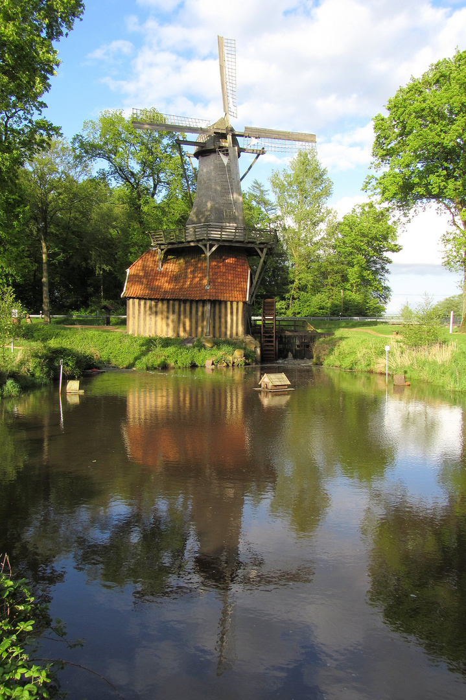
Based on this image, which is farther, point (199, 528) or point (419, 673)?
point (199, 528)

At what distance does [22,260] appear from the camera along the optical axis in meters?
27.7

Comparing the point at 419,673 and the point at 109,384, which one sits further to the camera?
the point at 109,384

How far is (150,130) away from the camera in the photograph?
36375 mm

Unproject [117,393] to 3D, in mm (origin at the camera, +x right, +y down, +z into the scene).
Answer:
(-4003, 1518, 17328)

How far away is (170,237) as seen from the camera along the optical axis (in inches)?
1187

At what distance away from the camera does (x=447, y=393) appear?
58.4 feet

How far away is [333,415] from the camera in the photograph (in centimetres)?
1376

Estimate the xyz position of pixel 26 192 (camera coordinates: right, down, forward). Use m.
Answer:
(-13.57, -10.39, 32.88)

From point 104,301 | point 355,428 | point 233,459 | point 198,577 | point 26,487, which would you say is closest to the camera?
point 198,577

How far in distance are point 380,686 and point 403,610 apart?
1.07m

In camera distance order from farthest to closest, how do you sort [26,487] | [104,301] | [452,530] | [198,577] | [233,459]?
1. [104,301]
2. [233,459]
3. [26,487]
4. [452,530]
5. [198,577]

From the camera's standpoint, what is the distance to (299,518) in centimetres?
717

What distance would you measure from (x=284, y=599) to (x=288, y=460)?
4623 mm

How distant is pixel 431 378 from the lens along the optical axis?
20312 mm

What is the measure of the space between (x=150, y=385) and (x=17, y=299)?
26.0m

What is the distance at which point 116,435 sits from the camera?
11555 mm

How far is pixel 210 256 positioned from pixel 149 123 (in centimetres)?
1021

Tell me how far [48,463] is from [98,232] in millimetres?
35201

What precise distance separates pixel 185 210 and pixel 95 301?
12330 millimetres

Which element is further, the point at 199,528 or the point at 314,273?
the point at 314,273

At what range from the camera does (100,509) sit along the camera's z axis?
742 centimetres

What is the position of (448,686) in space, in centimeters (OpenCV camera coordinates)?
(178, 277, 411)
